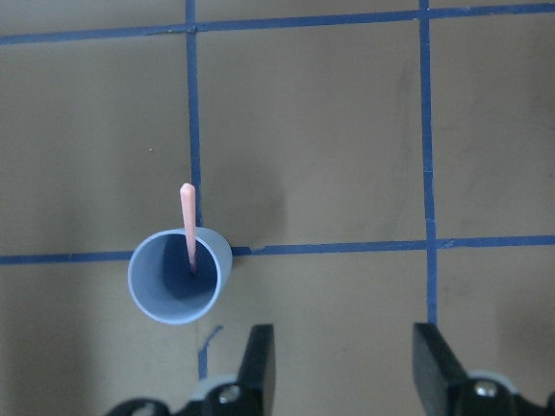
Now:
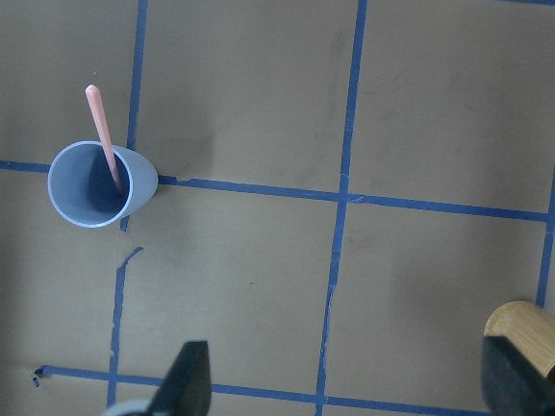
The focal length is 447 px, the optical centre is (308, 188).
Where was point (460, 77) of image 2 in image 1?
[540, 98]
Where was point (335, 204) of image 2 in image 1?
[424, 252]
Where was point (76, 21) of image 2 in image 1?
[124, 98]
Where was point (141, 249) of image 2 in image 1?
[222, 328]
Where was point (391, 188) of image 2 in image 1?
[482, 228]
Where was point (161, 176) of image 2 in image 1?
[233, 248]
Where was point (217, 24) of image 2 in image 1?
[273, 80]
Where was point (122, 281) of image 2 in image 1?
[206, 365]
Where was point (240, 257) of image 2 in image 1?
[329, 323]
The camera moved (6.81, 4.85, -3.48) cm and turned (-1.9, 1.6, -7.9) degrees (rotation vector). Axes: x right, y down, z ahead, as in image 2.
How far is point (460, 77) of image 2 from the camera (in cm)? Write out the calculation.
Match in image 1: (540, 98)
Lens distortion: small
Corrected for the turn = (540, 98) rotated by (1.9, -1.6, 7.9) degrees = (537, 116)
Disparity in x = 537 - 460 = 77 px
Pixels from centre = 537 - 308 = 229 px
Depth = (focal length * move right - pixels from centre * move ahead) / disparity = (447 * 6.81 - 229 * (-3.48)) / 77 = (3044.07 - (-796.92)) / 77 = 3840.99 / 77 = 49.9 cm
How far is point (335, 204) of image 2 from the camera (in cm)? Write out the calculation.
Match in image 1: (424, 252)
Lens distortion: small
Corrected for the turn = (424, 252) rotated by (1.9, -1.6, 7.9) degrees = (402, 251)
Disparity in x = 402 - 335 = 67 px
Pixels from centre = 402 - 308 = 94 px
Depth = (focal length * move right - pixels from centre * move ahead) / disparity = (447 * 6.81 - 94 * (-3.48)) / 67 = (3044.07 - (-327.12)) / 67 = 3371.19 / 67 = 50.3 cm
